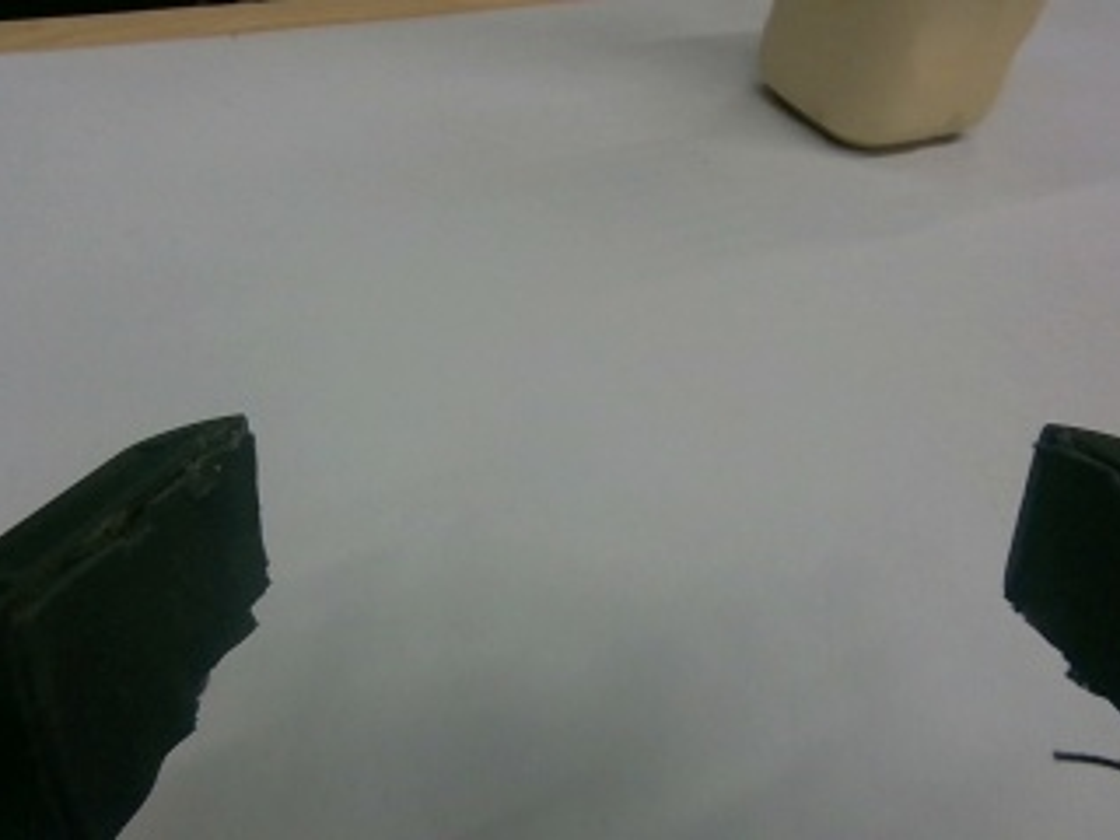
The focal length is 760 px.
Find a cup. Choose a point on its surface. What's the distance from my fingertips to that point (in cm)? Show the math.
Where the fingertips would meet: pixel (632, 465), depth ≈ 11.2 cm
Cup: pixel (890, 68), depth ≈ 28.1 cm
Forward = object depth - fingertip depth = 28.1 - 11.2 = 16.9 cm
Right of the fingertips ≈ 11.3 cm
Down from the fingertips ≈ -13.8 cm
Total distance = √(forward² + right² + down²) = √(16.9² + 11.3² + (-13.8)²) = 24.6 cm
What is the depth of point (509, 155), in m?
0.283
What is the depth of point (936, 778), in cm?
13.9
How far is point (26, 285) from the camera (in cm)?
21.0
